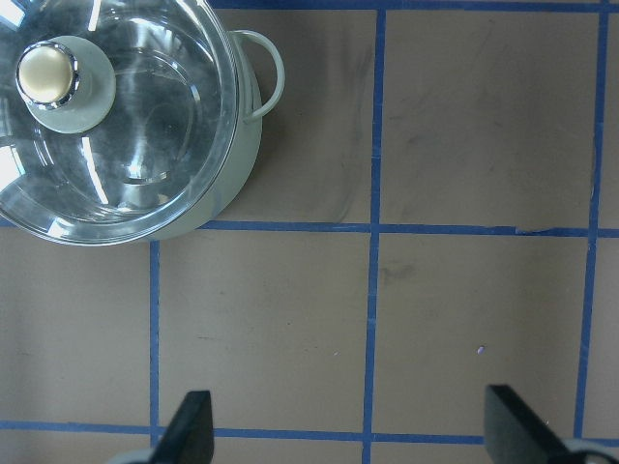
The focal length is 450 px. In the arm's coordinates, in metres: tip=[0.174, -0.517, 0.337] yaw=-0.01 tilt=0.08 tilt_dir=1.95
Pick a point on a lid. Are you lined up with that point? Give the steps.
Lid: at (73, 169)
Where the gripper would land: (333, 278)
Gap right in the picture ~ -0.232 m
Gap up in the picture ~ 0.114 m
Picture right, in the arm's axes = (cos(yaw), sin(yaw)) = (cos(-0.01), sin(-0.01)) = (1.000, -0.010)
Picture up, in the arm's axes = (-sin(yaw), cos(yaw)) = (0.010, 1.000)
Move = gap right * picture right + gap up * picture up = -0.232 * (1.000, -0.010) + 0.114 * (0.010, 1.000) = (-0.231, 0.116) m
New position = tip + move = (0.174, -0.517) + (-0.231, 0.116) = (-0.057, -0.401) m
Distance to move = sqrt((-0.231)**2 + 0.116**2) = 0.258 m
Lined up (within 0.02 m)? 0.258 >= 0.02, so no
